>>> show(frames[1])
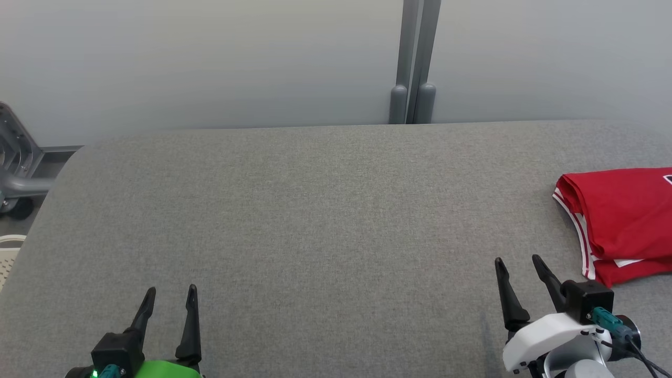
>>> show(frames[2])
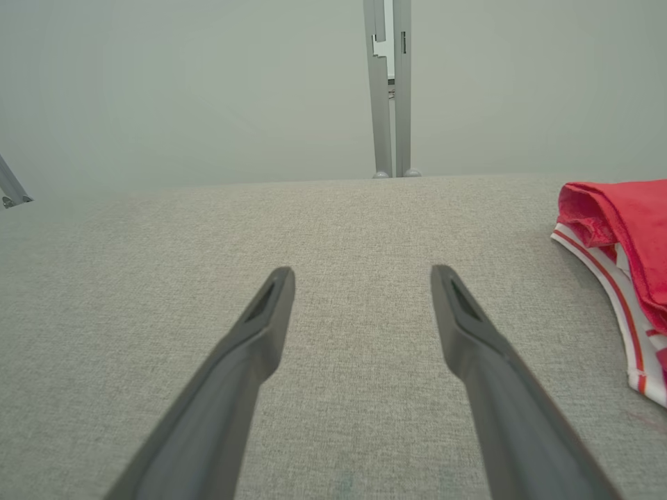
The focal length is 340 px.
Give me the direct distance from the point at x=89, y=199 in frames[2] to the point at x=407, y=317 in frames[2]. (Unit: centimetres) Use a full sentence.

A string stretched from the point at x=89, y=199 in frames[2] to the point at x=407, y=317 in frames[2] would measure 50.6 cm.

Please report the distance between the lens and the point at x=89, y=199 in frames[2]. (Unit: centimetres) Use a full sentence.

The camera sees the point at x=89, y=199 in frames[2] at a depth of 50.7 cm.

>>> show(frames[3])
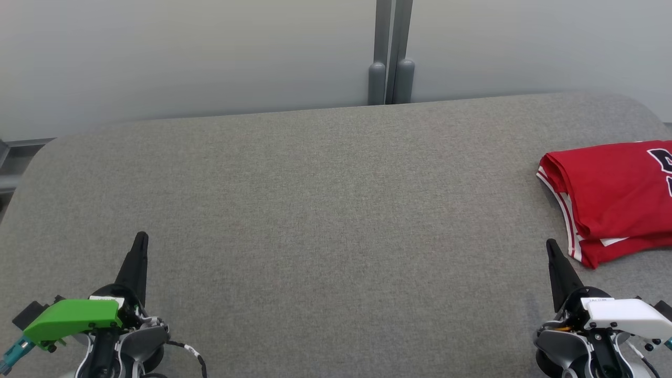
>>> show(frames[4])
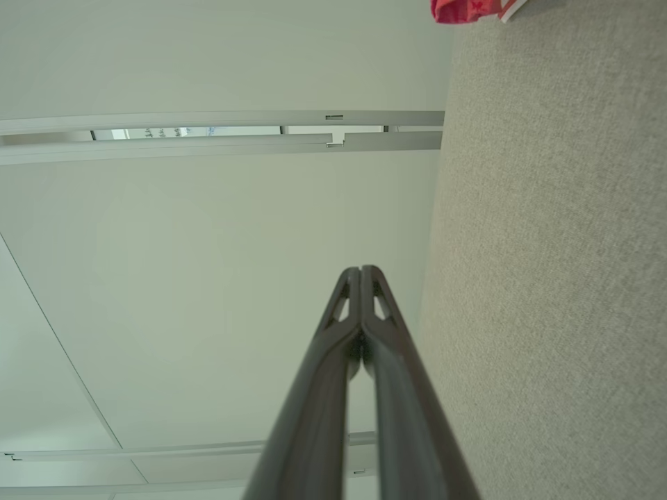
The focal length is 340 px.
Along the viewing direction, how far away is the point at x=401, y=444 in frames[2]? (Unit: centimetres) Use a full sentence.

From where the picture was taken, the point at x=401, y=444 in frames[2] is about 17.3 cm away.

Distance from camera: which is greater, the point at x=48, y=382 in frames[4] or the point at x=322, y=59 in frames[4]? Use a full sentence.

Comparing how far the point at x=48, y=382 in frames[4] and the point at x=322, y=59 in frames[4] are from the camera, the farther is the point at x=48, y=382 in frames[4].

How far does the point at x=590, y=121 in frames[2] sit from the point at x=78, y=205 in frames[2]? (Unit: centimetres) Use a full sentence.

In the real scene, the point at x=78, y=205 in frames[2] and the point at x=590, y=121 in frames[2] are separated by 87.8 cm, point to point.

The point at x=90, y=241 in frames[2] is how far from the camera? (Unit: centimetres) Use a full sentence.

The point at x=90, y=241 in frames[2] sits 38.4 cm from the camera.

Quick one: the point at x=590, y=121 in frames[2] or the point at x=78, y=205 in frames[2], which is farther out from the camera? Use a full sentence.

Of the point at x=78, y=205 in frames[2] and the point at x=590, y=121 in frames[2], the more remote from the camera is the point at x=590, y=121 in frames[2].

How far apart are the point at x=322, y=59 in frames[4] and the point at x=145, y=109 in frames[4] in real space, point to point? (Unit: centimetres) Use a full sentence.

The vector from the point at x=322, y=59 in frames[4] to the point at x=145, y=109 in frames[4] has a length of 35.0 cm.

